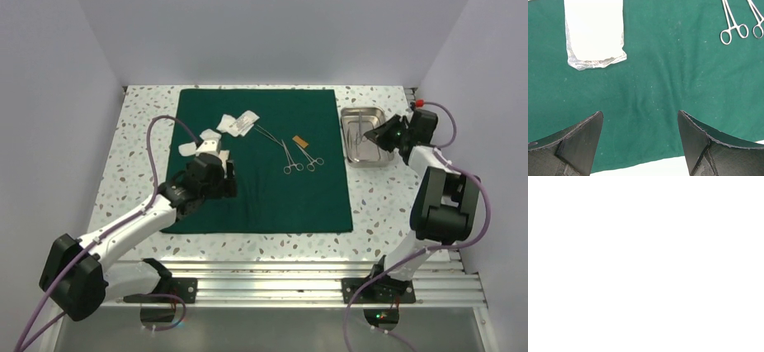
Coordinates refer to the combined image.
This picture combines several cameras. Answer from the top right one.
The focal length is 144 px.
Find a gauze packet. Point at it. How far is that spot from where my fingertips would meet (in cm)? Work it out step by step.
Where the fingertips would meet: pixel (640, 112), depth ≈ 14.8 cm
Gauze packet: pixel (595, 33), depth ≈ 22.1 cm
Ahead = object depth - fingertip depth = 22.1 - 14.8 = 7.3 cm
Right of the fingertips ≈ -7.5 cm
Down from the fingertips ≈ -11.2 cm
Distance = sqrt(ahead^2 + right^2 + down^2) = sqrt(7.3^2 + (-7.5)^2 + (-11.2)^2) = 15.3 cm
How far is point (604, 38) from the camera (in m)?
0.224
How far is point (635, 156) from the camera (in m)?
0.251
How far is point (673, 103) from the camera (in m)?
0.263
